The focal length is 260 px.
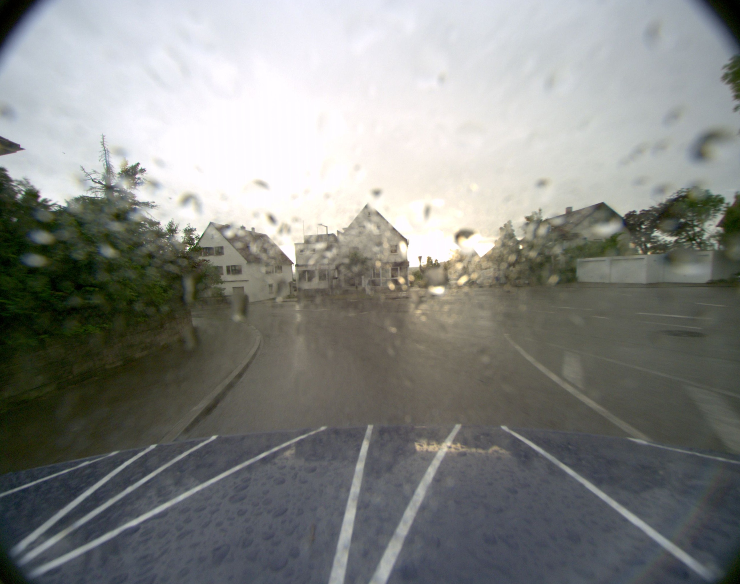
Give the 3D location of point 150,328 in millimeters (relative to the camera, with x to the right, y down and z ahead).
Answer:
(-6325, 969, 7421)

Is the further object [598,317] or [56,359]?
[598,317]

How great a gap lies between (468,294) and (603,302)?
1016 cm

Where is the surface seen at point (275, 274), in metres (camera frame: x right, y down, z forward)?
(-16.00, -3.41, 43.26)

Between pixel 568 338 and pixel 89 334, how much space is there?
10.7m

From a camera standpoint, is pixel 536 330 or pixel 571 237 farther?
pixel 571 237

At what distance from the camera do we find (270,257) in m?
43.0

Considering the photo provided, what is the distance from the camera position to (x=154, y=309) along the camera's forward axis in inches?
310

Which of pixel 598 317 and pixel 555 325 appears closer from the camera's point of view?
pixel 555 325

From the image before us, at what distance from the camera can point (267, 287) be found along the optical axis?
40.9m

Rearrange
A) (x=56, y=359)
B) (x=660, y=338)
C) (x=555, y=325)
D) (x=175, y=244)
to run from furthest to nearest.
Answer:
1. (x=175, y=244)
2. (x=555, y=325)
3. (x=660, y=338)
4. (x=56, y=359)

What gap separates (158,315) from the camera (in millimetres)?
8151

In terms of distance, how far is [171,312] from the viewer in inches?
359

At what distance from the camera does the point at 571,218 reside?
37451mm

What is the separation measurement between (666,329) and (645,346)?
2069 millimetres

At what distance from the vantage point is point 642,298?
44.9 feet

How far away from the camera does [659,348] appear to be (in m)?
5.35

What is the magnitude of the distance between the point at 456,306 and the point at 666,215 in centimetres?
3739

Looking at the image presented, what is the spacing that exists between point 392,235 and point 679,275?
88.3ft

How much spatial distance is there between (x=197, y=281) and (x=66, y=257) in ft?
21.0

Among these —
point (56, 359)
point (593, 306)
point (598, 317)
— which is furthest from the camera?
point (593, 306)

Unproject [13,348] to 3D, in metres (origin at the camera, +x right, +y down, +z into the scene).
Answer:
(-5.59, 0.84, 4.06)

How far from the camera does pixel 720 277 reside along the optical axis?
20801 millimetres
